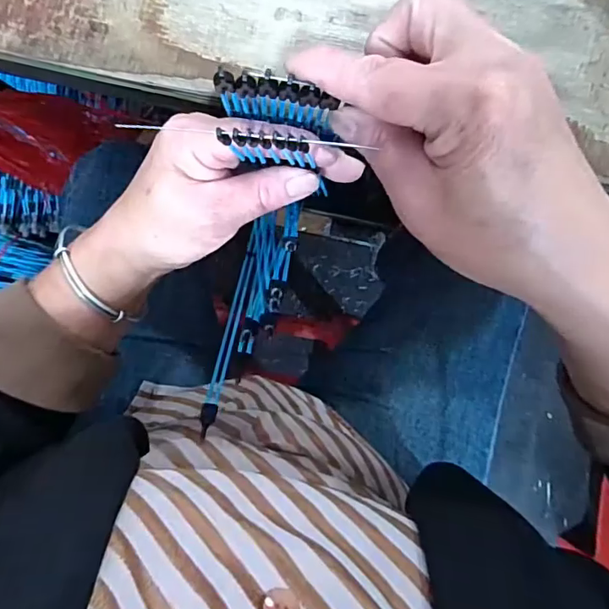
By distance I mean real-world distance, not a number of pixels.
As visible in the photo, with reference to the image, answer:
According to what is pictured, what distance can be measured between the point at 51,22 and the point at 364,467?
329 millimetres

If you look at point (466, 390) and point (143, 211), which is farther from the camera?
point (466, 390)

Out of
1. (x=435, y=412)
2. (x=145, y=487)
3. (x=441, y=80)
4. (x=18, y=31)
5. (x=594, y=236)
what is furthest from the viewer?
(x=435, y=412)

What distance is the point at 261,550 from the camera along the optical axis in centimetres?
20.2

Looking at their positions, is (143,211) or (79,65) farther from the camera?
(79,65)

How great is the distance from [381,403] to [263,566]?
26.8 cm

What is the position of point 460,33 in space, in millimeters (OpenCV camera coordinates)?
(52, -90, 156)

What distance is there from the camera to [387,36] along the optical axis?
0.555ft

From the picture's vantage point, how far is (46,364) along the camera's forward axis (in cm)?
25.9

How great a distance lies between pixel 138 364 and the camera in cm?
41.2

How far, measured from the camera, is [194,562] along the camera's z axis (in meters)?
0.19

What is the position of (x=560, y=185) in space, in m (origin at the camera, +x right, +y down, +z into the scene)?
(0.079, -0.038, 0.155)

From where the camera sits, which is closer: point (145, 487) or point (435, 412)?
point (145, 487)

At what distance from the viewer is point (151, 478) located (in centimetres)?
22.0

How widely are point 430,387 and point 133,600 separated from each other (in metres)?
0.31

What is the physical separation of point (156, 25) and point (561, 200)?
241 mm

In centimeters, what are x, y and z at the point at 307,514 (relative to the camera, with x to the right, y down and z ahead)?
(0.1, 8.1, 22.2)

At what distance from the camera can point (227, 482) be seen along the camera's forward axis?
228mm

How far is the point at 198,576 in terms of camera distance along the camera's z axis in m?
0.19

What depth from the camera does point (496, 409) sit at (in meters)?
0.46

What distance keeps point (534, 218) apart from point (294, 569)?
14.5 centimetres

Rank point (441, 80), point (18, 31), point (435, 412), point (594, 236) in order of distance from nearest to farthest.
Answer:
1. point (441, 80)
2. point (594, 236)
3. point (18, 31)
4. point (435, 412)

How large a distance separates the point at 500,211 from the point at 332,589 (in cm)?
13.9
